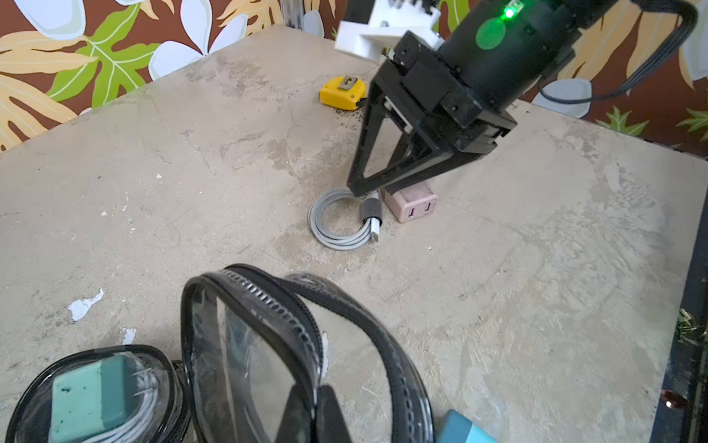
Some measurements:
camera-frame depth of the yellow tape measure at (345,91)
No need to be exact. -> 19 inches
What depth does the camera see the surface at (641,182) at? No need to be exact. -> 16 inches
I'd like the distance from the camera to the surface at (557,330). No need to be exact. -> 11 inches
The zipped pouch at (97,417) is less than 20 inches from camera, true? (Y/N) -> Y
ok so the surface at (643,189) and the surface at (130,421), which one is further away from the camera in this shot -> the surface at (643,189)
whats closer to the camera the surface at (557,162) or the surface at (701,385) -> the surface at (701,385)
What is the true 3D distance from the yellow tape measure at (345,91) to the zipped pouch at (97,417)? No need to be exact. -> 17 inches
